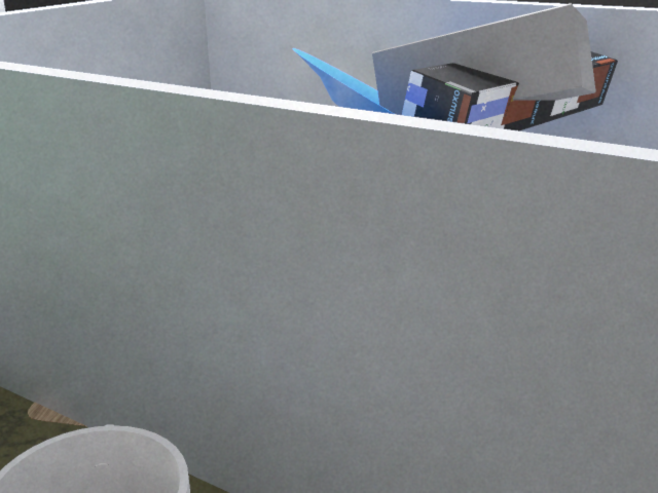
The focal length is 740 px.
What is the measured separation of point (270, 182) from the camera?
31.1 centimetres

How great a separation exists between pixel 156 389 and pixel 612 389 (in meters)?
0.24

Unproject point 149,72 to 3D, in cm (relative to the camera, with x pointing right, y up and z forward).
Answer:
(-17.7, 17.2, 72.9)

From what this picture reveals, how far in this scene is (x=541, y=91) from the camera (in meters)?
0.45

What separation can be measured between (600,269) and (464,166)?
0.191 feet

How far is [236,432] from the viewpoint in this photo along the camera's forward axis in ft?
1.26

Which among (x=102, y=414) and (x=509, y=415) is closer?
(x=509, y=415)

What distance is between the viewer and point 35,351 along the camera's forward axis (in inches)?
18.12

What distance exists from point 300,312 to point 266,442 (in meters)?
0.09

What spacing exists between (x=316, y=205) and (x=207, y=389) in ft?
0.44

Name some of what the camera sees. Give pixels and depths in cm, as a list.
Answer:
- box (501, 51): 45.9 cm

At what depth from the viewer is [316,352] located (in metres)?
0.33

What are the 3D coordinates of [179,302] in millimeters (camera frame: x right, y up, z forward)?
(-75, -28, 371)

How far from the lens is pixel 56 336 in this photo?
1.449ft

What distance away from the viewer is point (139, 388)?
1.365 ft

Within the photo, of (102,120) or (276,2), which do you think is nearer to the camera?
(102,120)

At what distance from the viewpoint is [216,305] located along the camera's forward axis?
1.172ft

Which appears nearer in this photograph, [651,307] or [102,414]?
[651,307]
